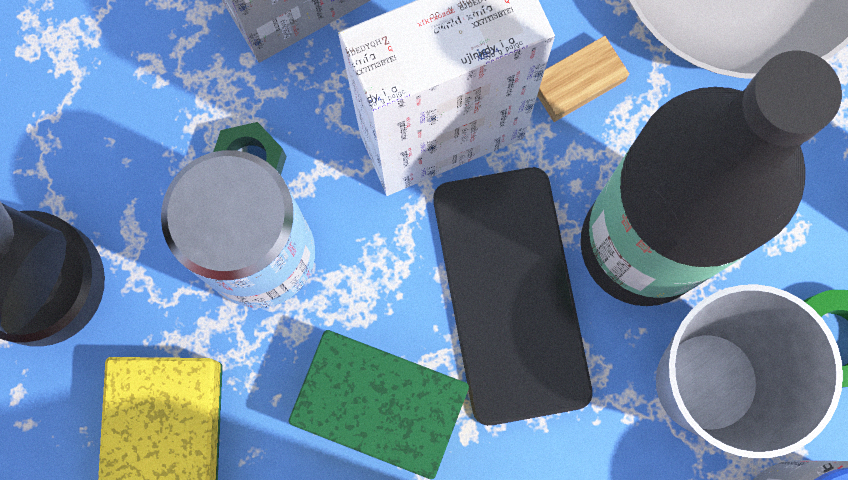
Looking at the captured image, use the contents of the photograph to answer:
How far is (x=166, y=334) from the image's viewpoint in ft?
2.30

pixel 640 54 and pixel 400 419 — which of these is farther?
pixel 640 54

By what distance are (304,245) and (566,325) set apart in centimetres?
16.1

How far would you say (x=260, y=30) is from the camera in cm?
68.5

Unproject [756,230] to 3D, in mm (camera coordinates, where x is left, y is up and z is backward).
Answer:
(-141, 4, -507)

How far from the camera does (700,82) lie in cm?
72.7

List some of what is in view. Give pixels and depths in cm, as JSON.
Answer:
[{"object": "cup", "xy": [751, 372], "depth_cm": 69.2}, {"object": "sponge", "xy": [379, 404], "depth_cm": 65.9}]

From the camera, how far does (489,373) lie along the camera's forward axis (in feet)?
2.26

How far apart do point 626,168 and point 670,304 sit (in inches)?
7.07

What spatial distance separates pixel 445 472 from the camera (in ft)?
2.25

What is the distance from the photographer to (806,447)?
688 mm

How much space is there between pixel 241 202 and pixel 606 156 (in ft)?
0.79

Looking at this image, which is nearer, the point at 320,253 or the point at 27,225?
the point at 27,225

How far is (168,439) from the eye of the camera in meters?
0.66

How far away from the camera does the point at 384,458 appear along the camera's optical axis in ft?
2.15

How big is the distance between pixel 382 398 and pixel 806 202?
28.0cm

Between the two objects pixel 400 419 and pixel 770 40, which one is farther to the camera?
pixel 770 40

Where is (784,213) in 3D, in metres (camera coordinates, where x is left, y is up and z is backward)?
(-0.154, 0.011, -0.510)
